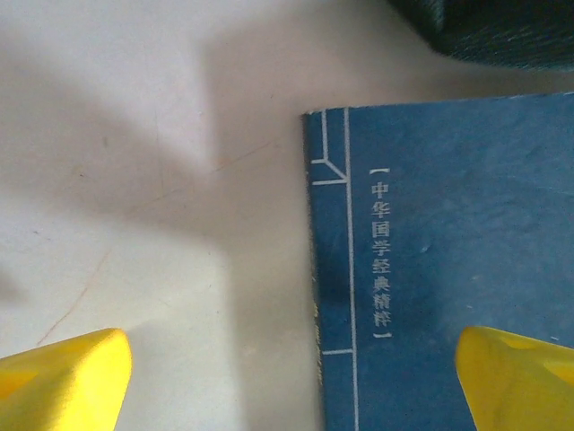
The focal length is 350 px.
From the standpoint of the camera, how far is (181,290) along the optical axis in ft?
0.336

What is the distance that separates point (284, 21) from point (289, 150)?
0.033m

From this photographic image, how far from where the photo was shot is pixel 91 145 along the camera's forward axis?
9.2 cm

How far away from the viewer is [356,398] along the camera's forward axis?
0.108m

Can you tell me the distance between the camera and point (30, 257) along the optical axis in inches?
3.82

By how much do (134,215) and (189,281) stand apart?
24mm

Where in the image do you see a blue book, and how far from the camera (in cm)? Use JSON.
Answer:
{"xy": [448, 269], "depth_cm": 9.9}

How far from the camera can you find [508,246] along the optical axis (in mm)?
97

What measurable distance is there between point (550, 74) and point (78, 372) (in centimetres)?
14.1

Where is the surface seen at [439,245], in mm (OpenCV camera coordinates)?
(42, 8, 97)

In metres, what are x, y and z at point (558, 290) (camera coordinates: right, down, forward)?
(0.079, 0.022, 0.102)

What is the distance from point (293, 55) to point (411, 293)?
0.073 metres

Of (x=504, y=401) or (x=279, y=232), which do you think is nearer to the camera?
(x=504, y=401)

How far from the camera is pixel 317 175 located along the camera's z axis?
0.305 feet

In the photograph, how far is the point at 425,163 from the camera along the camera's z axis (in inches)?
3.62

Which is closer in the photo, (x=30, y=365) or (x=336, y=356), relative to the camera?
(x=30, y=365)

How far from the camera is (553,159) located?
93mm
